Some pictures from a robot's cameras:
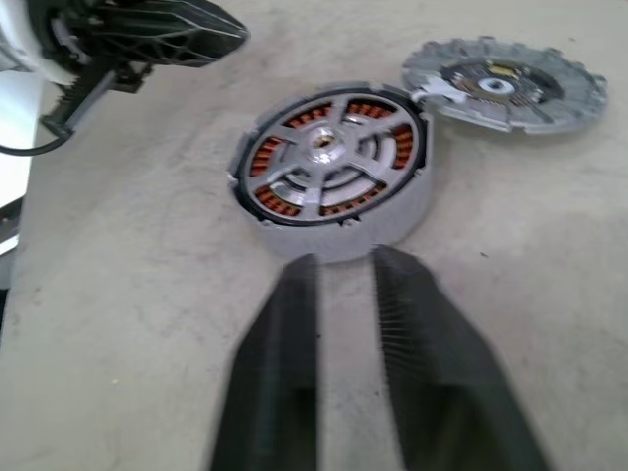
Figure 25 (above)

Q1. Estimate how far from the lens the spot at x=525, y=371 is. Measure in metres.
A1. 0.116 m

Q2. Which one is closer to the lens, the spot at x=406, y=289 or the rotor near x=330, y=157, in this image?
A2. the spot at x=406, y=289

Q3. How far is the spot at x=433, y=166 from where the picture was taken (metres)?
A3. 0.176 m

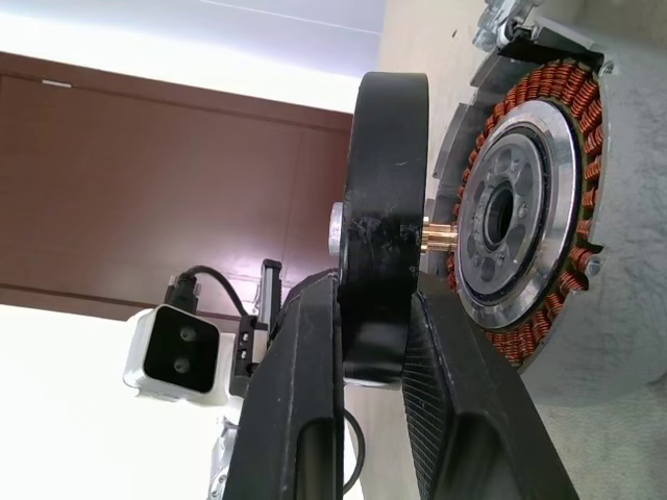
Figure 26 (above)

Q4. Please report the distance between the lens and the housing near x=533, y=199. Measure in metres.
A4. 0.107 m

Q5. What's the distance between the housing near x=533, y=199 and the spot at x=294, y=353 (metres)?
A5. 0.078 m

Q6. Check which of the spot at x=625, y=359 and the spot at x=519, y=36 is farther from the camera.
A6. the spot at x=519, y=36

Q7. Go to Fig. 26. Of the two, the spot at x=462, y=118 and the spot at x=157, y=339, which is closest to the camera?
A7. the spot at x=462, y=118

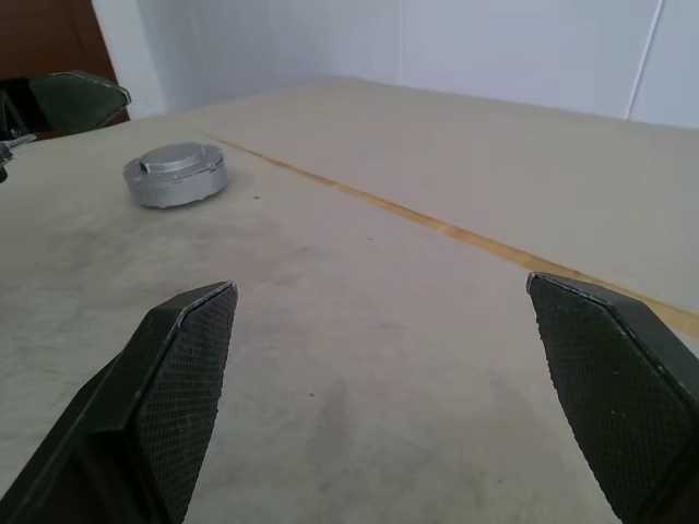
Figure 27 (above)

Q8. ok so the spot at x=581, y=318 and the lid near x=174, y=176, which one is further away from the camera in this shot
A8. the lid near x=174, y=176

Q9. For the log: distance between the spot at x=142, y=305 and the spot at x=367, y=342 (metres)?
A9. 0.129 m

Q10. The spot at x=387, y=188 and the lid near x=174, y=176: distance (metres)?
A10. 0.173 m

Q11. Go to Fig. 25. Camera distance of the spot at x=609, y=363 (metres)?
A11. 0.113 m

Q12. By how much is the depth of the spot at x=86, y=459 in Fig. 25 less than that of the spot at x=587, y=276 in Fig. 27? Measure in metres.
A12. 0.107 m

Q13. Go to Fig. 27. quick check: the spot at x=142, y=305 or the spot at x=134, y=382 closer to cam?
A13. the spot at x=134, y=382

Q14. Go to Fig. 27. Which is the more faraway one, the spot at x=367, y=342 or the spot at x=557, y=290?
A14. the spot at x=367, y=342

